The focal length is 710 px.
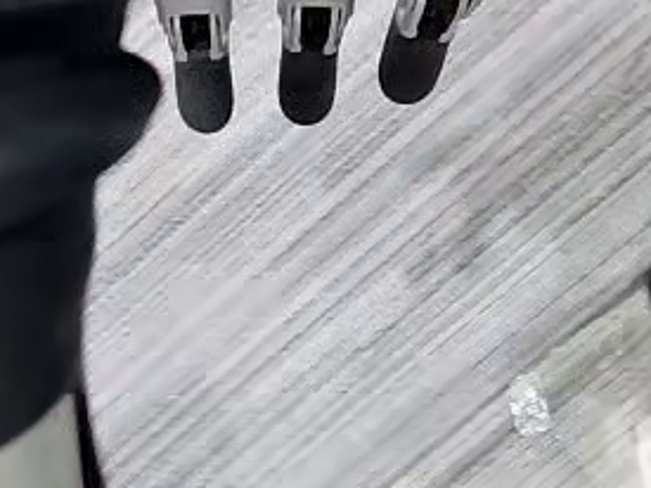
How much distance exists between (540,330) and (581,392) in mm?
48

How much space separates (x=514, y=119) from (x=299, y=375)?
0.256 meters

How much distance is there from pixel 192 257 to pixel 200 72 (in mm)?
447

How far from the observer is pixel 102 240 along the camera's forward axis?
2.000 ft

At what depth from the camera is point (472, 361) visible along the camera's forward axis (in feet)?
1.804

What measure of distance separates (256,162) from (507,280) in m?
0.214

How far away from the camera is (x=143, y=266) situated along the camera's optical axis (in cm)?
60.3

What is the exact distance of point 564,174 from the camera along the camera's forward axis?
53.8 centimetres

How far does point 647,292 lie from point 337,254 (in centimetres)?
21.9

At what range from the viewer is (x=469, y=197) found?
55.0cm

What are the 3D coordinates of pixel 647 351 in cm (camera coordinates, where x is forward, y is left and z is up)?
(52.8, -21.9, -7.2)

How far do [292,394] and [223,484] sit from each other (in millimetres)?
91

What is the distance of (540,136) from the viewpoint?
1.775ft

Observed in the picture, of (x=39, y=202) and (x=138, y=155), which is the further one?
(x=138, y=155)

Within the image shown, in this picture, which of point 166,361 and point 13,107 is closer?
point 13,107

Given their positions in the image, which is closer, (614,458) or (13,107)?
(13,107)

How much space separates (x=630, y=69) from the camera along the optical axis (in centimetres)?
52.9

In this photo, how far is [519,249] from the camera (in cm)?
54.4

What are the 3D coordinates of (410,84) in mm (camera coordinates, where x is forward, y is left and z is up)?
(171, -20, 39)

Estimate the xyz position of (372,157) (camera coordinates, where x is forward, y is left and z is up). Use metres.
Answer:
(0.565, -0.036, 0.069)

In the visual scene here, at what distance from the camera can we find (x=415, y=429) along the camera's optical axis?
558 mm
